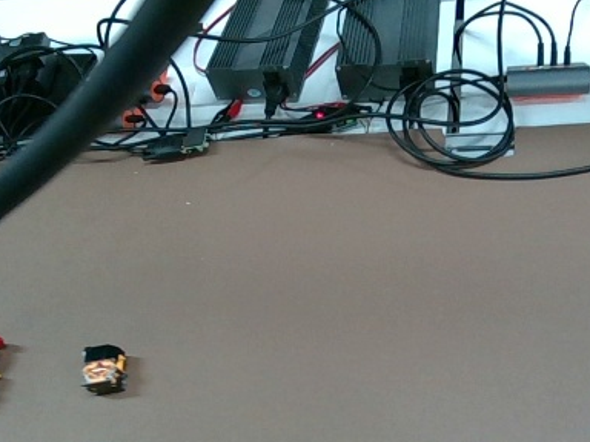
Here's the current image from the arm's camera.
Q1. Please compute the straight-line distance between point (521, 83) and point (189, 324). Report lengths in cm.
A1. It's about 47.2 cm.

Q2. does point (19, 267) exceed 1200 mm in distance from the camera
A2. no

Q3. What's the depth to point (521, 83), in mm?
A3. Somewhere near 698 mm.

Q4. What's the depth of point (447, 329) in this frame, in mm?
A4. That's 557 mm.

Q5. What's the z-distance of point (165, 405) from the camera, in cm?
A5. Point (165, 405) sits about 58.7 cm away.

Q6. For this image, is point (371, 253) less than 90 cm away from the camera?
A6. yes

